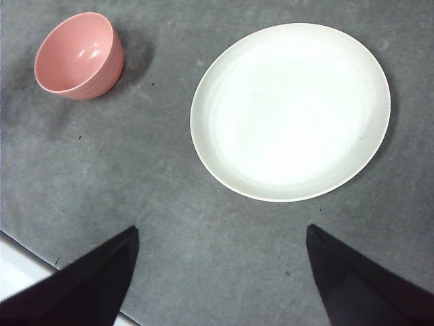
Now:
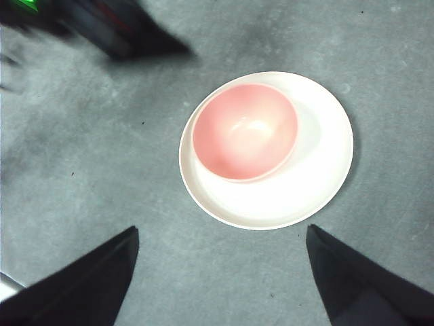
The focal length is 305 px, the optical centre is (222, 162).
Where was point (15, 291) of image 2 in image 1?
[22, 255]
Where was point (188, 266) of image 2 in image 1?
[198, 238]
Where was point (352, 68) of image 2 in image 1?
[392, 21]
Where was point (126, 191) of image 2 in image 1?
[134, 157]
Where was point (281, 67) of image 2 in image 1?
[308, 20]
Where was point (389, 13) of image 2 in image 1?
out of view
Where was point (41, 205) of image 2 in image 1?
[47, 169]
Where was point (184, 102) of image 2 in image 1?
[198, 61]
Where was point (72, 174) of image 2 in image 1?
[80, 137]
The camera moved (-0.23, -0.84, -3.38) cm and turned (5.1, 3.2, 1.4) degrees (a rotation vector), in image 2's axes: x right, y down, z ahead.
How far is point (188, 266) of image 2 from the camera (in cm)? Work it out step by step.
Match in image 1: (198, 238)
Lens distortion: small
Corrected for the turn = (198, 238) rotated by (-5.1, -3.2, -1.4) degrees = (182, 269)
Shift in x = 182 - 188 = -6 px, too small to triangulate
Depth by eye ≈ 34.6 cm
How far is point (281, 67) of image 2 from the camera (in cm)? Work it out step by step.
Match in image 1: (308, 20)
Lens distortion: small
Corrected for the turn = (308, 20) rotated by (-5.1, -3.2, -1.4) degrees = (284, 52)
Shift in y = 52 - 67 = -15 px
Pixels from centre = 52 - 162 = -110 px
Depth = (focal length · move down - pixels from centre · move ahead) / shift = (305 · (-0.84) - (-110) · (-3.38)) / (-15) = (-256.2 - 371.8) / (-15) = -628 / (-15) = 41.9 cm
